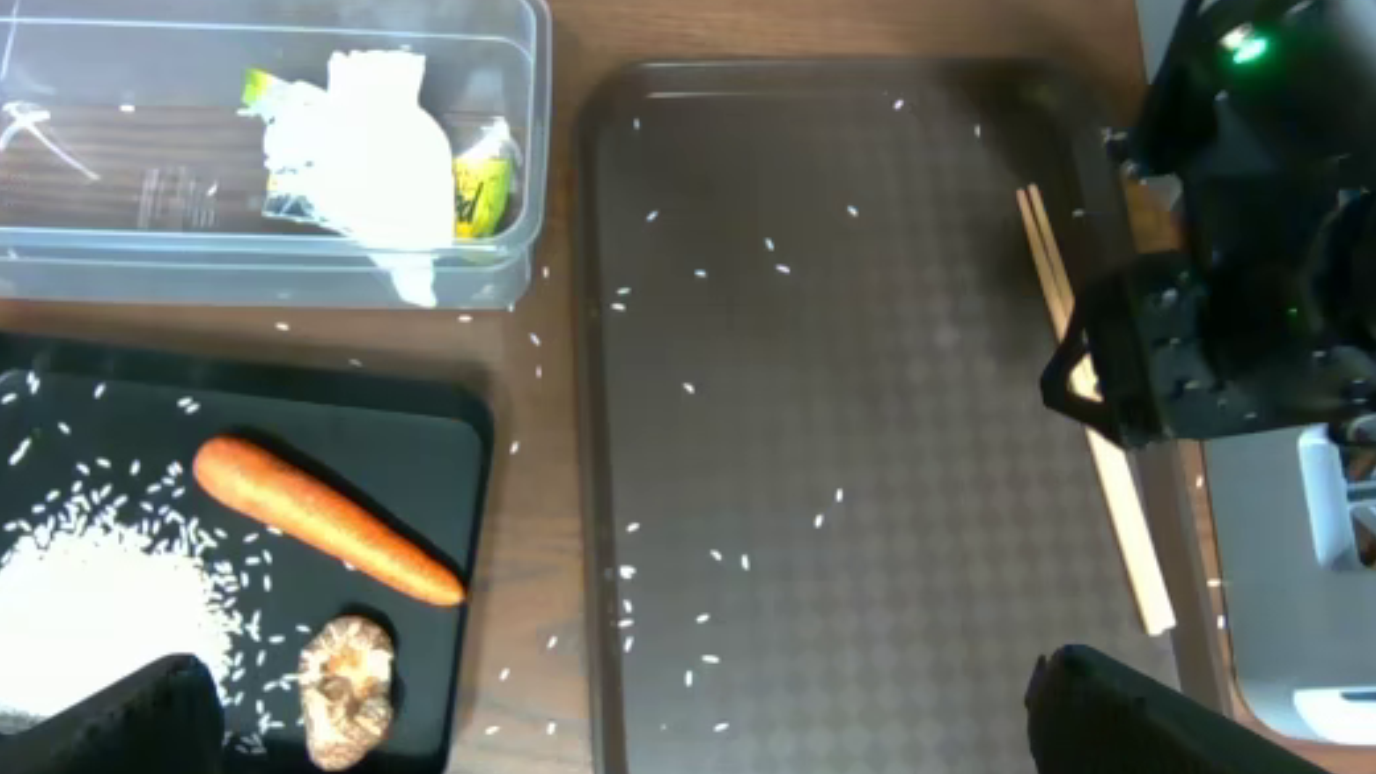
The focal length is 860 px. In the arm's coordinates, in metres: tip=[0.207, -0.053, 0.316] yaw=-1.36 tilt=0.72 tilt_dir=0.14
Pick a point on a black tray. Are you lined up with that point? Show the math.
Black tray: pixel (817, 342)
Spot straight below the gripper: (578, 641)
Error right in the image: about 0.120 m
Error up in the image: about 0.151 m
Image right, in the arm's axes = (cos(yaw), sin(yaw)) = (cos(-1.36), sin(-1.36)) = (0.209, -0.978)
Image up, in the arm's axes = (-sin(yaw), cos(yaw)) = (0.978, 0.209)
Move = error right * image right + error up * image up = 0.120 * (0.209, -0.978) + 0.151 * (0.978, 0.209) = (0.173, -0.086) m
Target = tip + move = (0.207, -0.053) + (0.173, -0.086) = (0.380, -0.139) m
Length of the move = sqrt(0.173^2 + (-0.086)^2) = 0.193 m
Lined up (within 0.02 m)? 0.193 >= 0.02, so no
